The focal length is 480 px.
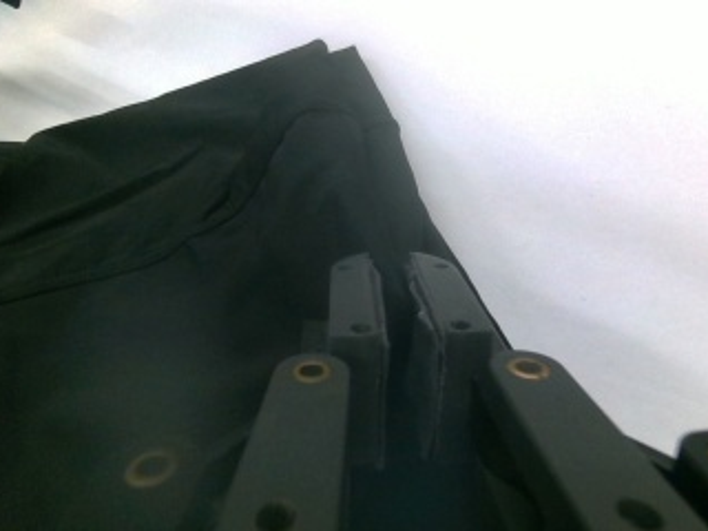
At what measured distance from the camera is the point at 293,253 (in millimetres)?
175

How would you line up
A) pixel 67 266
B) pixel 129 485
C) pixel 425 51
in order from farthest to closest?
pixel 425 51 → pixel 67 266 → pixel 129 485

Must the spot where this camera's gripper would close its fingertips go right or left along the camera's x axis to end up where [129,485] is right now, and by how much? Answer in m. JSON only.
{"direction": "left", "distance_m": 0.033}

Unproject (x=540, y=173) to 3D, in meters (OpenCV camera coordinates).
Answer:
(0.074, -0.036, 0.191)

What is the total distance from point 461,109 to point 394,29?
0.072m

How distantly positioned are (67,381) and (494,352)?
5.85 inches

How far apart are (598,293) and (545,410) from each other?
4.55 inches

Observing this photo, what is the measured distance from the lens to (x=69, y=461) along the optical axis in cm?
13.5

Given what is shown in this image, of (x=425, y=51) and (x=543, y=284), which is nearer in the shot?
(x=543, y=284)

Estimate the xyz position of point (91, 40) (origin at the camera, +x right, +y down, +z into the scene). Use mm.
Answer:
(-157, -134, 283)

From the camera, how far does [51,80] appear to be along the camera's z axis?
265 mm

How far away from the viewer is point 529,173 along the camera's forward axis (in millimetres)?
192

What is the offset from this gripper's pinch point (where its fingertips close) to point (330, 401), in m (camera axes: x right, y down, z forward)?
(-0.010, 0.012, -0.048)

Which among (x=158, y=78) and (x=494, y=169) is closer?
(x=494, y=169)

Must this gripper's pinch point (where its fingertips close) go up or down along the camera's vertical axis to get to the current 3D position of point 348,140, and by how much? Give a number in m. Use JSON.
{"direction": "up", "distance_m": 0.057}

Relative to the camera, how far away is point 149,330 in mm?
170

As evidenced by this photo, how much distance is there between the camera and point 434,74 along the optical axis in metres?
0.230

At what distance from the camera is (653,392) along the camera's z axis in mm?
143

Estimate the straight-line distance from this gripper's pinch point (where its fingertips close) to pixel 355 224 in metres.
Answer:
0.062

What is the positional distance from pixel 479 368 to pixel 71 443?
4.98 inches

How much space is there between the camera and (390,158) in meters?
0.191

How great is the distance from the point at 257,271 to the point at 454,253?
72 millimetres

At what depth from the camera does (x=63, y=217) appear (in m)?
0.201

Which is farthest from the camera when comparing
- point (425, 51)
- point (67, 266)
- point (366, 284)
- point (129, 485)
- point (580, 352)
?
point (425, 51)

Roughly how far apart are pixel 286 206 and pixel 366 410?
12.0 cm

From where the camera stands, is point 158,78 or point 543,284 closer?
point 543,284

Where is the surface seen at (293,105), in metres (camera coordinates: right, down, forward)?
(-0.027, -0.071, 0.212)
